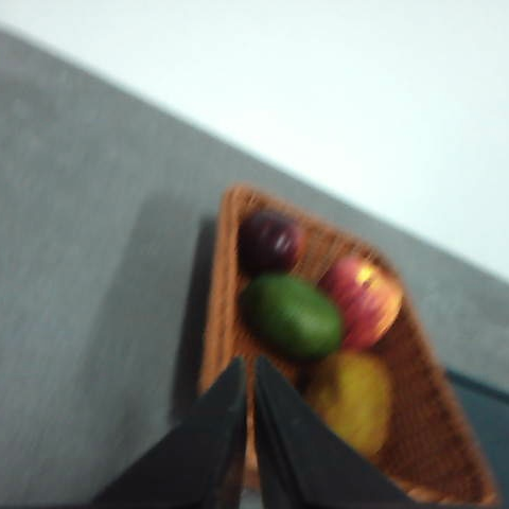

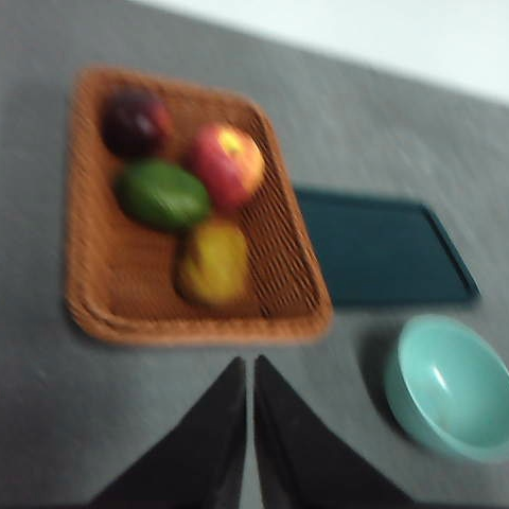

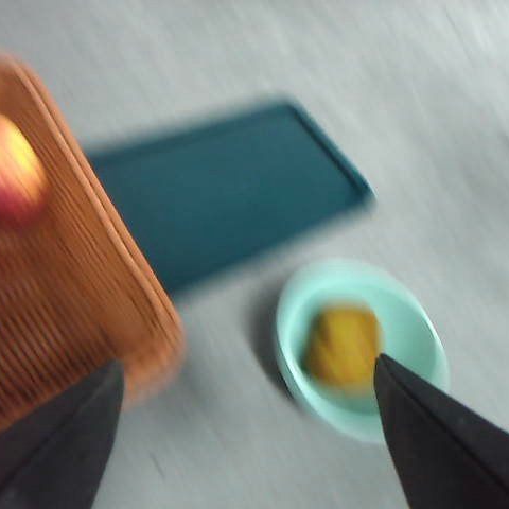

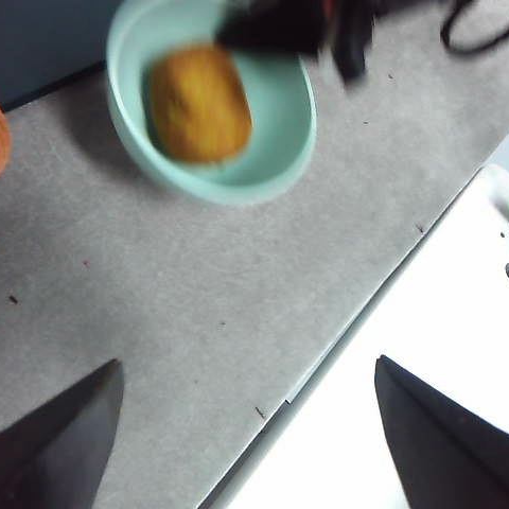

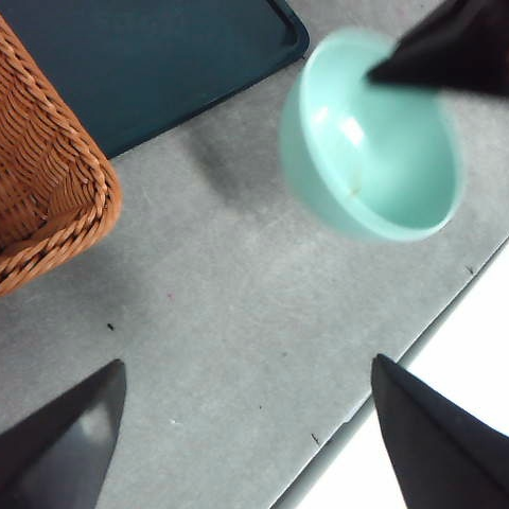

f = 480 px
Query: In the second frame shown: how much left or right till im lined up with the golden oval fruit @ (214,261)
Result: Left: 2.9 centimetres.
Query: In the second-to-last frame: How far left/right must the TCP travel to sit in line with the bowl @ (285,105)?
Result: Right: 2.3 centimetres.
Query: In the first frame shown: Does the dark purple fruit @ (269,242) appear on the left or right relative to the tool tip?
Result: Right.
